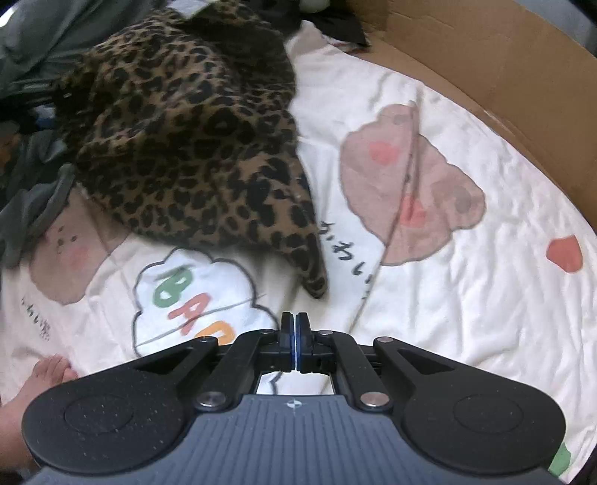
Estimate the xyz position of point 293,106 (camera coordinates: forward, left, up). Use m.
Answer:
(0.330, 0.007, 0.199)

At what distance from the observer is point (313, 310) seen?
230 mm

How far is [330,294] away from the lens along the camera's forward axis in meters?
0.234

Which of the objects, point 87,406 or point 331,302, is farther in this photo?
point 331,302

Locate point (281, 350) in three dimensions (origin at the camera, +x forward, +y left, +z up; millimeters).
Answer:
(94, 6, -32)

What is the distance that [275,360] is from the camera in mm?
92

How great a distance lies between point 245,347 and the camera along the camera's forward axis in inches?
3.28

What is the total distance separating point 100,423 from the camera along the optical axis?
0.041m

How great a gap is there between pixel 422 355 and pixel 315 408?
0.039 metres

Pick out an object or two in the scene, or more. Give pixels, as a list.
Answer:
- cartoon bedsheet (466,298)

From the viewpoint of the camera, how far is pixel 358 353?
8.1 cm

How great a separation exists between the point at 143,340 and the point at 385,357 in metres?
0.233

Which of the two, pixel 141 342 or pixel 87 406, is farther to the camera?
pixel 141 342

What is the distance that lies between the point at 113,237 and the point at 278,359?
0.935 ft

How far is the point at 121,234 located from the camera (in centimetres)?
27.6

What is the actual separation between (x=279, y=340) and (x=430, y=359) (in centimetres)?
5.4

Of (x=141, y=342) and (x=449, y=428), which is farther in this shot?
(x=141, y=342)

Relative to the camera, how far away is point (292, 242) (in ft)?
0.649
